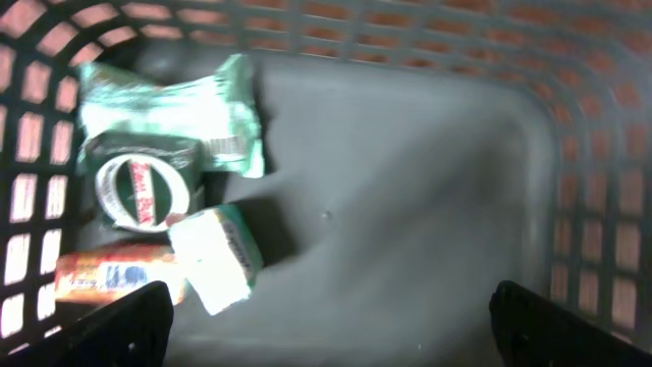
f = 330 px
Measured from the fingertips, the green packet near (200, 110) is 6 inches away.
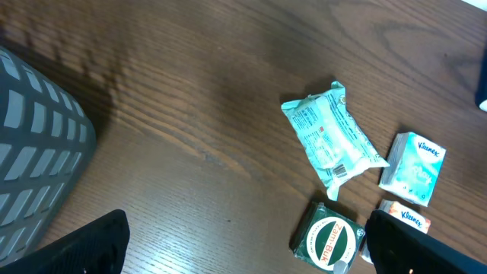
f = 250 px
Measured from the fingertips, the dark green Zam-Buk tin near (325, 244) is 8 inches away.
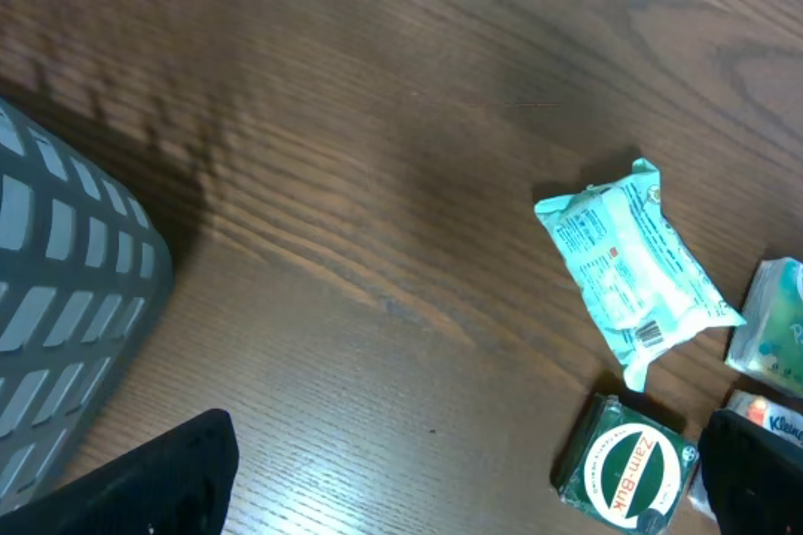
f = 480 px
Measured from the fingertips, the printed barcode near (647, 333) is 8 inches away.
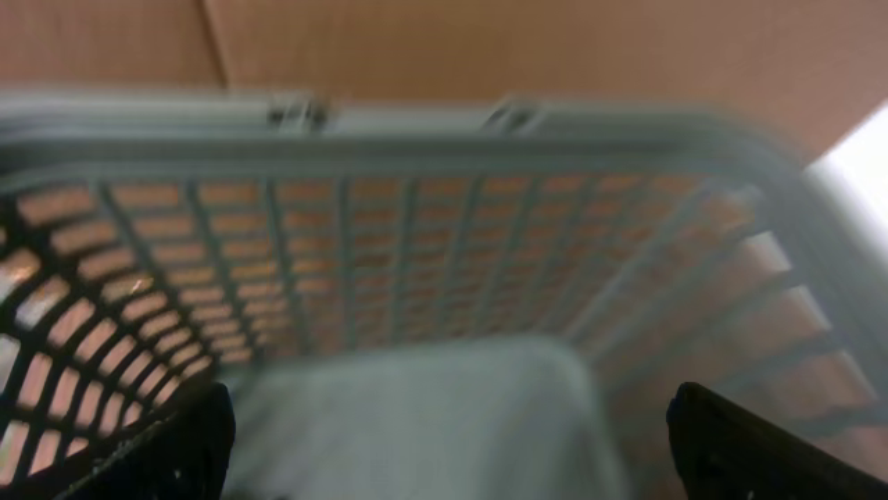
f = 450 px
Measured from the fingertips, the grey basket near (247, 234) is 7 inches away.
